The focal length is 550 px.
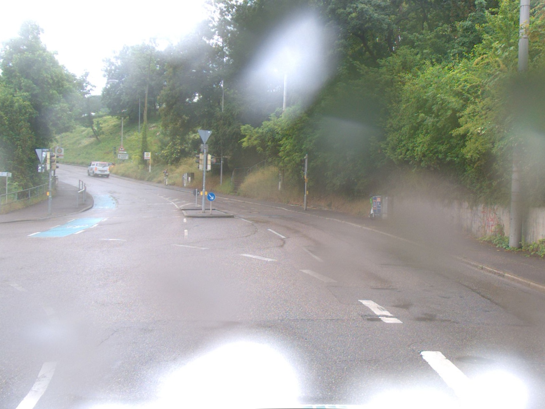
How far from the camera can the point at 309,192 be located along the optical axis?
110 ft

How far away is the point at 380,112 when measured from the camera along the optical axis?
25.5 metres

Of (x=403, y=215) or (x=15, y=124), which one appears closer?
(x=403, y=215)

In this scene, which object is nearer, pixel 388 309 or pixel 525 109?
pixel 388 309

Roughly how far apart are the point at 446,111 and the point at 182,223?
12.0 metres

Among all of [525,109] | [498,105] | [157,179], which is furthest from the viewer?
[157,179]

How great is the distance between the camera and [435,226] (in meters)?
21.2

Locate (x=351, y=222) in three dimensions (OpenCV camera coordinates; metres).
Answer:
(3.55, 0.78, 24.75)

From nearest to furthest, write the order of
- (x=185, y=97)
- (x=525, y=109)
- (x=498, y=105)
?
(x=525, y=109) → (x=498, y=105) → (x=185, y=97)

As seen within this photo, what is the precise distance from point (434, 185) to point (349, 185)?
424 inches

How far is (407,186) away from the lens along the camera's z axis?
24.5 meters

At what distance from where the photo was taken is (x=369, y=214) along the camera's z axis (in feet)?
94.0

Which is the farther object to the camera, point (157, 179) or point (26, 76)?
point (157, 179)

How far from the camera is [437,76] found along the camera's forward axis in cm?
1970

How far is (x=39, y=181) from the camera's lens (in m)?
38.1

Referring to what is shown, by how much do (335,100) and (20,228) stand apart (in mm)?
15240

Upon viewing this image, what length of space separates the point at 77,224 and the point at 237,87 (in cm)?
3744

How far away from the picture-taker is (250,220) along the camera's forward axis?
1008 inches

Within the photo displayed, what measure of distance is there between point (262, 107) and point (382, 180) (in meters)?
28.1

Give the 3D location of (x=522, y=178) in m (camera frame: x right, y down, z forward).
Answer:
(6.92, -0.70, 14.90)

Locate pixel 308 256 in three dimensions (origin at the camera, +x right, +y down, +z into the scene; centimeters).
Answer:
(89, 123, 1354)

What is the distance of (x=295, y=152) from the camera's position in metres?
36.6

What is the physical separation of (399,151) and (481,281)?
12.0 m
